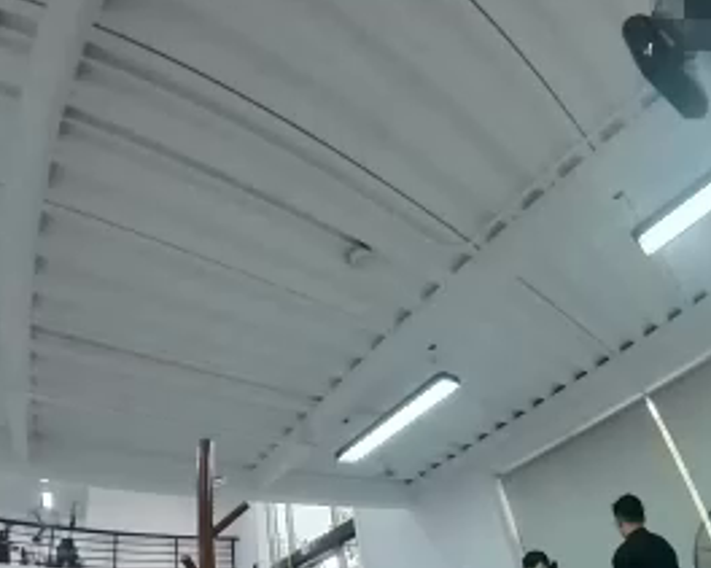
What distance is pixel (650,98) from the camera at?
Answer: 1.58 m
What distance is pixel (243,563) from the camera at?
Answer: 4.34 m
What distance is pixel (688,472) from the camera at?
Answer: 2.31 m
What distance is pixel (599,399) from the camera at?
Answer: 3.01 m
